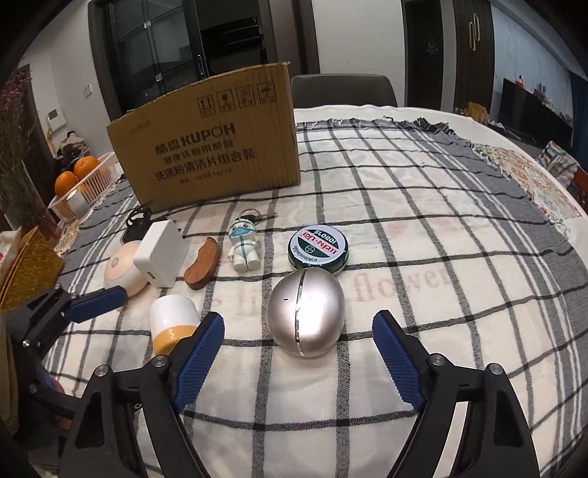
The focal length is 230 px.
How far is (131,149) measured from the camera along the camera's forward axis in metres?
0.199

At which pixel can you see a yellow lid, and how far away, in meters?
[169, 339], 0.116 meters

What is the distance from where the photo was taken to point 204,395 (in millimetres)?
124

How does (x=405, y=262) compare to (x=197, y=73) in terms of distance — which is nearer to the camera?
(x=405, y=262)

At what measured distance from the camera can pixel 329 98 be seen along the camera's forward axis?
619 mm

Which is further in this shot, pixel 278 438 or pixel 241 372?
pixel 241 372

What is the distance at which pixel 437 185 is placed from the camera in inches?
10.04

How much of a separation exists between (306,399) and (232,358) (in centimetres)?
5.9

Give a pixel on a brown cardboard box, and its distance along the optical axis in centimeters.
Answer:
(209, 147), 22.0 centimeters

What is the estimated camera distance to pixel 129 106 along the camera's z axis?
3.647 feet

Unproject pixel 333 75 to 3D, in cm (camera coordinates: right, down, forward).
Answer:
(12.3, -60.9, 59.2)

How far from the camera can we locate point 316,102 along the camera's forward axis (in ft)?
2.043

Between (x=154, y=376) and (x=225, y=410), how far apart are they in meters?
0.082

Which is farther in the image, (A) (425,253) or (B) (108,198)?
(B) (108,198)

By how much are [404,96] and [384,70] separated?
24.6 centimetres

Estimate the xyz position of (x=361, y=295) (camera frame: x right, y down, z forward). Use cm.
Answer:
(4.9, 3.2, 16.7)

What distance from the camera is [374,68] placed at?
3.457 ft

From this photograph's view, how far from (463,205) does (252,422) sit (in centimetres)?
31.0

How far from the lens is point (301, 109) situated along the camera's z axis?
23.49 inches
